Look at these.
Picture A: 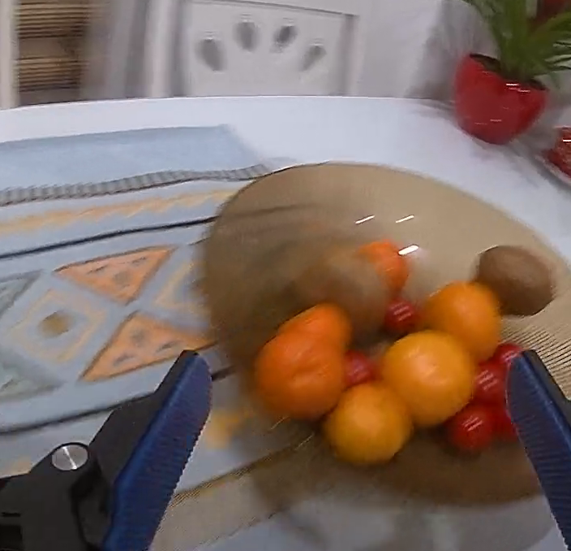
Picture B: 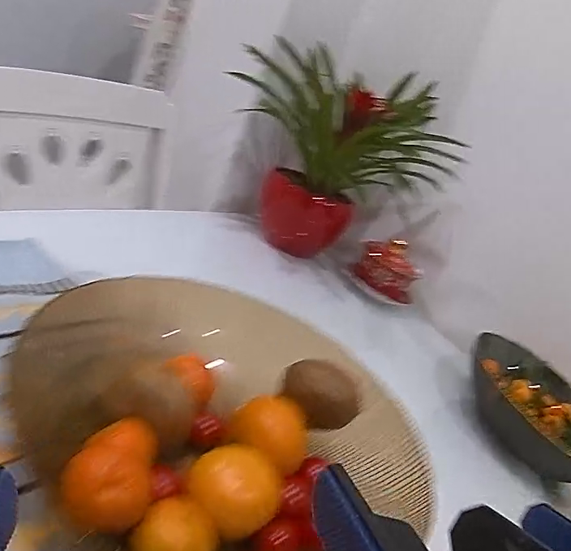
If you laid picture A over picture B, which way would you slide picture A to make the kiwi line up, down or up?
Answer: down
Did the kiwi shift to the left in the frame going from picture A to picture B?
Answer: yes
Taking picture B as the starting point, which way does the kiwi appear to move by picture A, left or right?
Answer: right
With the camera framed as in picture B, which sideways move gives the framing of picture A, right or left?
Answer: left
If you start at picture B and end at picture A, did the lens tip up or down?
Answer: down
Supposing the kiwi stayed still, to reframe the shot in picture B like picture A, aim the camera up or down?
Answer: down
